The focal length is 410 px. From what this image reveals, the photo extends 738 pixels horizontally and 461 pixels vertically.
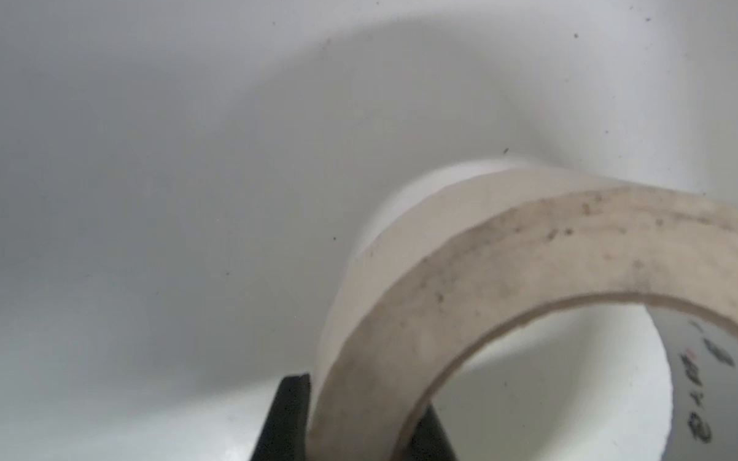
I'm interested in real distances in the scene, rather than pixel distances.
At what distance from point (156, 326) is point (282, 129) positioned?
0.061 m

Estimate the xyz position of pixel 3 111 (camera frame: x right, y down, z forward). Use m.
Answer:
(-0.093, -0.028, 0.099)

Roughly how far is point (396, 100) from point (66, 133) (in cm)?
9.0

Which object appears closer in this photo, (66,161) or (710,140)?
(66,161)

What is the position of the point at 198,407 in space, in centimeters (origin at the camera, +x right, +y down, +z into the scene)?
(-4.8, 4.6, 12.1)

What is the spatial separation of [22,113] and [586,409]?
18.7 cm

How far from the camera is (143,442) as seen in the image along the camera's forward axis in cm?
11.9

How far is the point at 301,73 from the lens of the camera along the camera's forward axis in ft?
0.368

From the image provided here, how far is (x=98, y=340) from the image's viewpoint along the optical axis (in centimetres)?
11.3

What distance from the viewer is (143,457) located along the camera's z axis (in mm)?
120

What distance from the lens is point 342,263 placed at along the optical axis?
0.404ft

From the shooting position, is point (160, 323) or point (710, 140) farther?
point (710, 140)

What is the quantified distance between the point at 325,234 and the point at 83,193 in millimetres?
65

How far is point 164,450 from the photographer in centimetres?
12.1

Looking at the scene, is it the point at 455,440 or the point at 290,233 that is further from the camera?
the point at 455,440

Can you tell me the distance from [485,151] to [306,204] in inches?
2.22

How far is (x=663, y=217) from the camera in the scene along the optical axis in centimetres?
6.9

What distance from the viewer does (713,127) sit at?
0.138m

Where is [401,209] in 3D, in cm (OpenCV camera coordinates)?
(0.9, -0.7, 12.4)

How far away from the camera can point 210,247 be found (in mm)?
115

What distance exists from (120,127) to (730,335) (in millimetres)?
138
